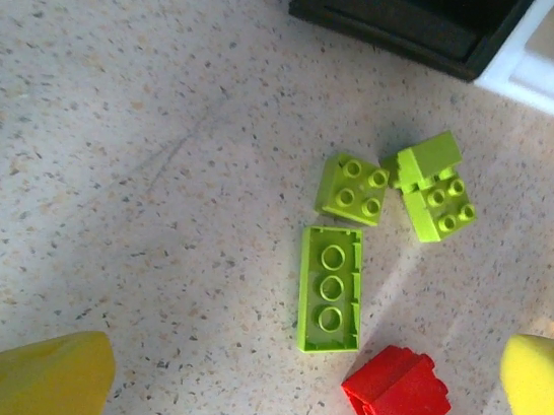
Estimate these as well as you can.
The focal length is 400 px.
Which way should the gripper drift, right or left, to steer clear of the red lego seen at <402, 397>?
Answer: Left
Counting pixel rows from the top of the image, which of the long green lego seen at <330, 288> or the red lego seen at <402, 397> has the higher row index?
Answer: The red lego
